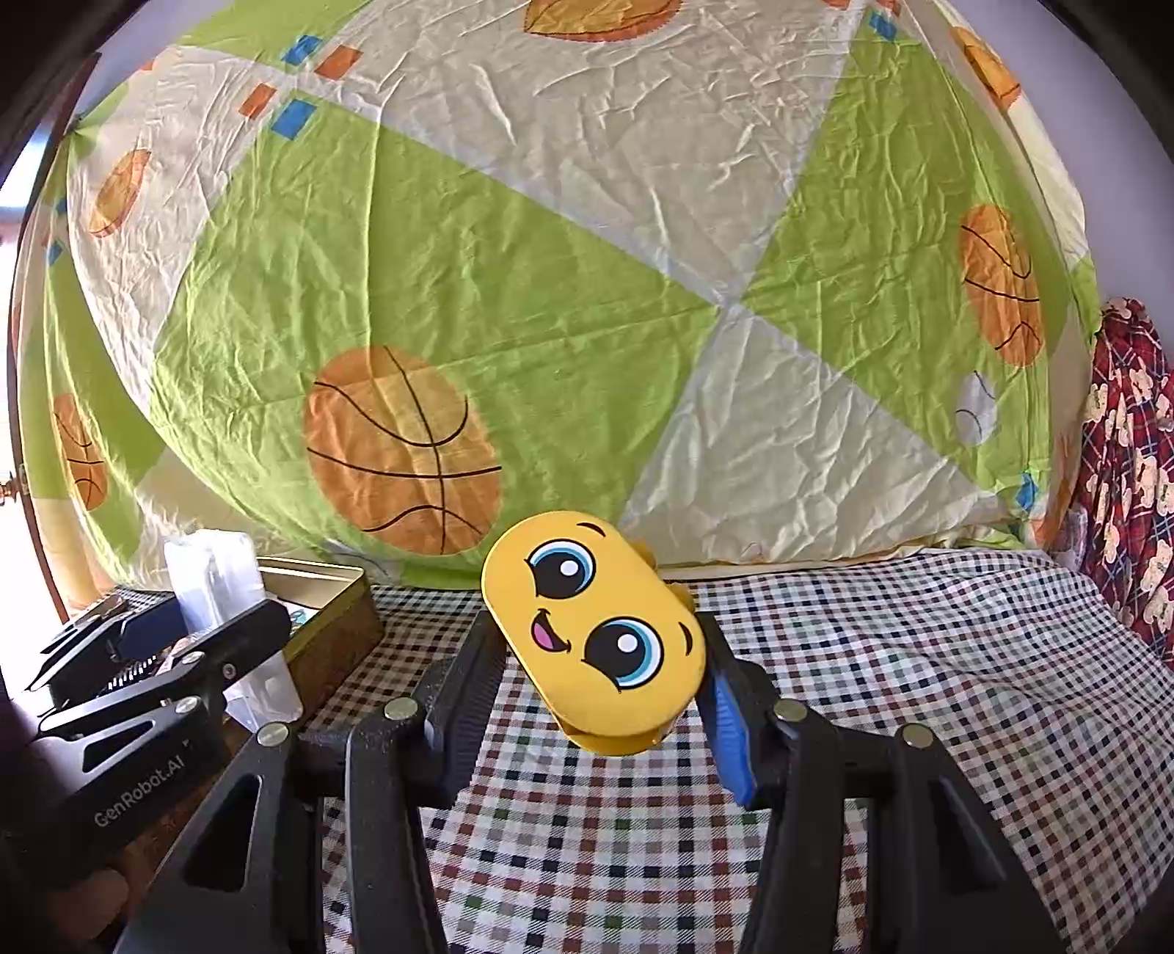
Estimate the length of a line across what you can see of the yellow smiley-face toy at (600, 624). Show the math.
True span ≈ 3.7 cm
Edges: (526, 671), (666, 584)
Span in pixels = √((666 − 526)² + (671 − 584)²) = 165 px
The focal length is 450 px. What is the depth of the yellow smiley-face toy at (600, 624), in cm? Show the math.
Depth = focal length × true span ÷ span in pixels = 450 × 3.7 ÷ 165 = 10.1 cm
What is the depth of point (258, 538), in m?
0.352
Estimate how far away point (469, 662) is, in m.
0.091
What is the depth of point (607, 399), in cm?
28.7
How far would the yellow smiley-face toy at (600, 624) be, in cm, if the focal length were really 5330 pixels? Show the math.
Depth = focal length × true span ÷ span in pixels = 5330 × 3.7 ÷ 165 = 119.5 cm
